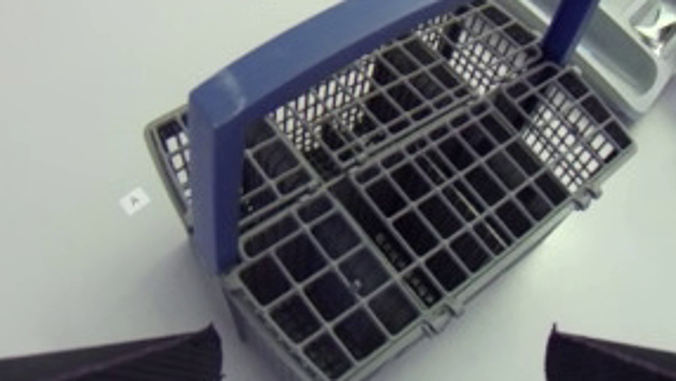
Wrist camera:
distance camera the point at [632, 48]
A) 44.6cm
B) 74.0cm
A
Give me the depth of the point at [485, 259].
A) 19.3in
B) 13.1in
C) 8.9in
C
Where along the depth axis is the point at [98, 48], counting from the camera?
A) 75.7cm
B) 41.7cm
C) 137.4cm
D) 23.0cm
B
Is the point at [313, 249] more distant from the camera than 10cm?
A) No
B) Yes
B
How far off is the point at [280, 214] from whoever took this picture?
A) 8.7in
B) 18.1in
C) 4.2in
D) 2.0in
A
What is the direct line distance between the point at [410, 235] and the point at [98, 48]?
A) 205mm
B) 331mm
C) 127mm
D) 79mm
B
